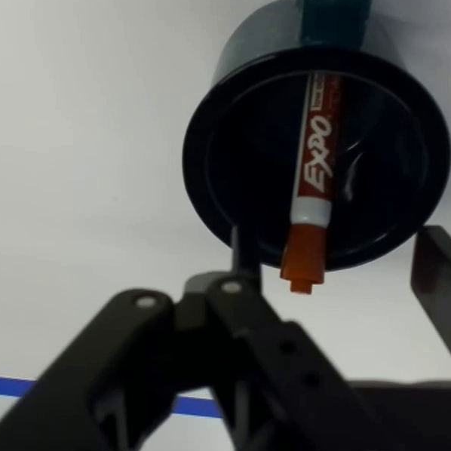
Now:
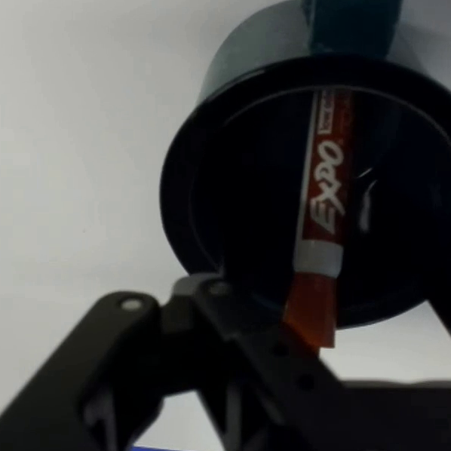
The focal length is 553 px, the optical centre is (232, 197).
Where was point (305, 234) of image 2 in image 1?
[300, 192]
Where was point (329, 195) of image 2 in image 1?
[320, 160]
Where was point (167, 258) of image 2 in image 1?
[190, 215]
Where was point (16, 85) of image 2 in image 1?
[55, 73]
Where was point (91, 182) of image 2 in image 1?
[119, 155]
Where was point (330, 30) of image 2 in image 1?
[315, 27]
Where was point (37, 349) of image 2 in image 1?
[73, 304]
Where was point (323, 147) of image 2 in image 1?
[315, 121]
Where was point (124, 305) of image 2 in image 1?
on the gripper
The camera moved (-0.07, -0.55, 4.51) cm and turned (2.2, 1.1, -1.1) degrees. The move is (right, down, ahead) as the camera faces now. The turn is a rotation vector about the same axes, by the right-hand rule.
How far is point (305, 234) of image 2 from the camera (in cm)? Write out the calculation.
Same point in image 1: (300, 192)
Lens distortion: small
Without the rotation = (300, 192) rotated by (-2.2, -1.1, 1.1) degrees = (289, 214)
Shift in y = 214 - 234 = -20 px
Pixels from centre = 214 - 197 = 17 px
Depth = (focal length * move down - pixels from centre * move ahead) / shift = (553 * (-0.55) - 17 * 4.51) / (-20) = (-304.15 - 76.67) / (-20) = -380.82 / (-20) = 19.0 cm
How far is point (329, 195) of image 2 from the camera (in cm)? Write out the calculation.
Same point in image 1: (320, 160)
Lens distortion: small
Without the rotation = (320, 160) rotated by (-2.2, -1.1, 1.1) degrees = (309, 183)
Shift in x = 309 - 329 = -20 px
Pixels from centre = 309 - 232 = 77 px
Depth = (focal length * move right - pixels from centre * move ahead) / shift = (553 * (-0.07) - 77 * 4.51) / (-20) = (-38.71 - 347.27) / (-20) = -385.98 / (-20) = 19.3 cm
